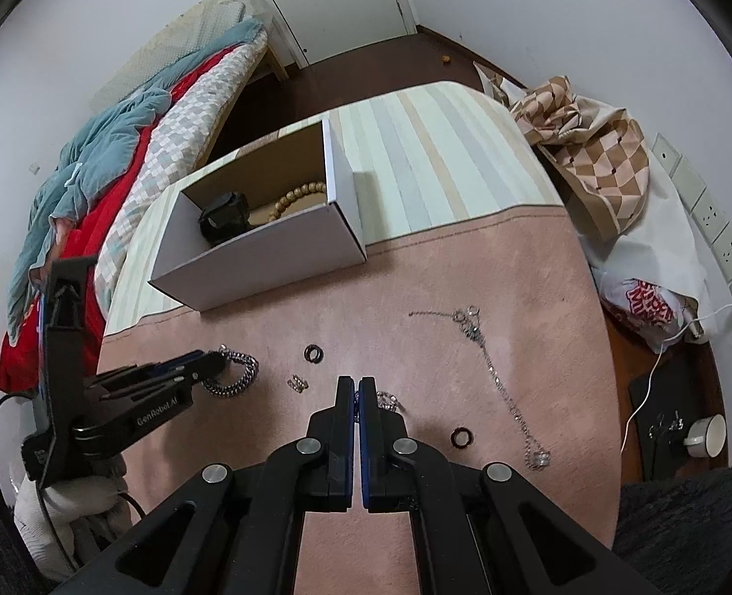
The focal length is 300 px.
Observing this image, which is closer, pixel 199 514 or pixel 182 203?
pixel 199 514

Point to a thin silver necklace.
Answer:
(500, 382)

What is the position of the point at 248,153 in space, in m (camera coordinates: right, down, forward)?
(-0.112, -0.141, 0.253)

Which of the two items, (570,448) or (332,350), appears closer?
(570,448)

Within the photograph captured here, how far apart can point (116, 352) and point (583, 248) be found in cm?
89.3

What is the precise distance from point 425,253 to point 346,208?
0.226 feet

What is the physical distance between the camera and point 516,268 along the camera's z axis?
201 mm

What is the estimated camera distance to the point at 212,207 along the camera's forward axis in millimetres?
261

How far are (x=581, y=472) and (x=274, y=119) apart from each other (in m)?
1.807

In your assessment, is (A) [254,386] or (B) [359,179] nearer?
(A) [254,386]

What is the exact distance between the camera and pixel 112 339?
12.51 inches

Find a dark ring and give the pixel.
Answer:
[462,437]

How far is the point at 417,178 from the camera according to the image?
10.49 inches

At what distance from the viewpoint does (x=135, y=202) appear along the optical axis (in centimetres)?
45.0

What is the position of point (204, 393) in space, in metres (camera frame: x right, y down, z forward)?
(-0.143, 0.085, 0.231)

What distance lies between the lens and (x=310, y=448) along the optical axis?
7.5 centimetres

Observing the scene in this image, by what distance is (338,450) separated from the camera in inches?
3.09

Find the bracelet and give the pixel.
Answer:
(240, 375)

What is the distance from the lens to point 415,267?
22.6cm

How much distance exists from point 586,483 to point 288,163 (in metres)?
0.360

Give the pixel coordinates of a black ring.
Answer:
(314,353)
